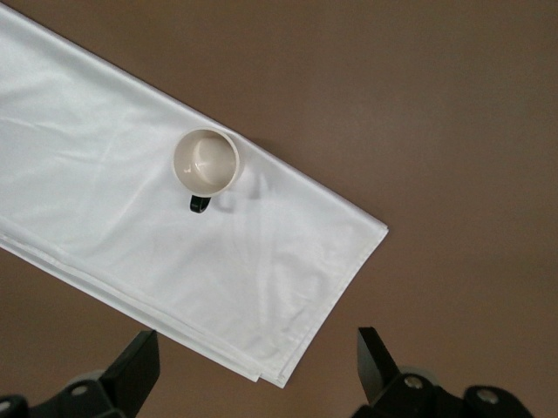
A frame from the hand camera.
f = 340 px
Question: Which way and how far, on each of its three axes, should the hand travel to reach the white mug seen at <206, 160>?
Answer: left 104 mm, up 95 mm, forward 386 mm

